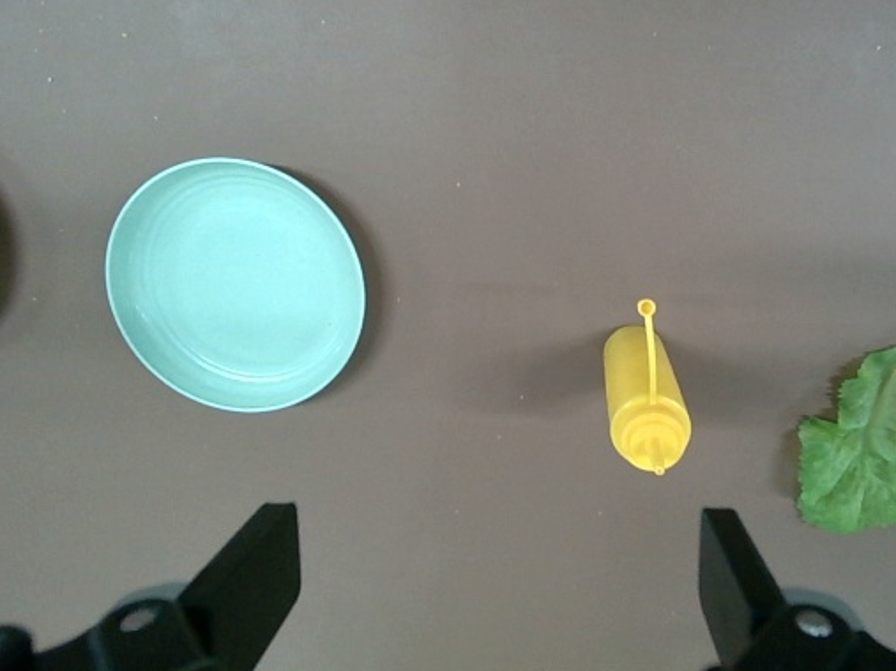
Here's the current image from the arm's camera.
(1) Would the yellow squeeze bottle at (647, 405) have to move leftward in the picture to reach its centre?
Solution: Yes
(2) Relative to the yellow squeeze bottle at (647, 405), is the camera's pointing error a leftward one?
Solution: Yes
